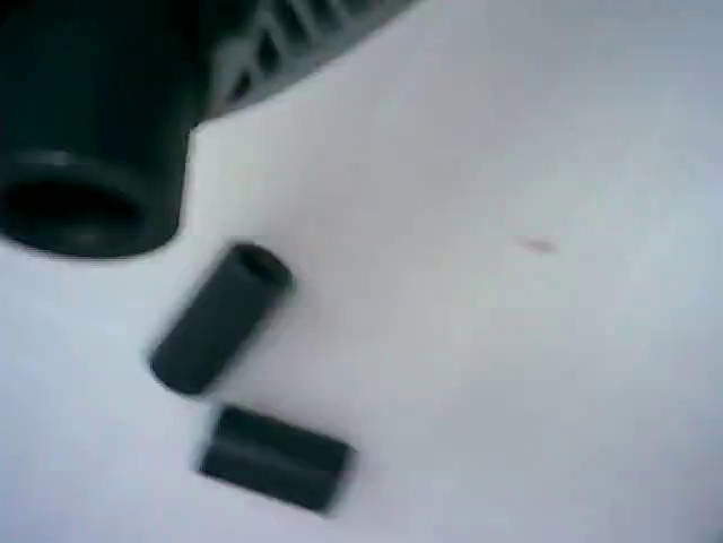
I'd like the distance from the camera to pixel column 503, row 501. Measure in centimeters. About 24.2 centimeters from the camera.
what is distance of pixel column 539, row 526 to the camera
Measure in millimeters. 239 millimeters, roughly.
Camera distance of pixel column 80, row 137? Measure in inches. I'd estimate 2.2 inches.
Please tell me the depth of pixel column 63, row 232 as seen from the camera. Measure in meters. That's 0.070 meters.
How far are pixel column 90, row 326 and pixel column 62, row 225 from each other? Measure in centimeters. Around 19.7 centimeters.
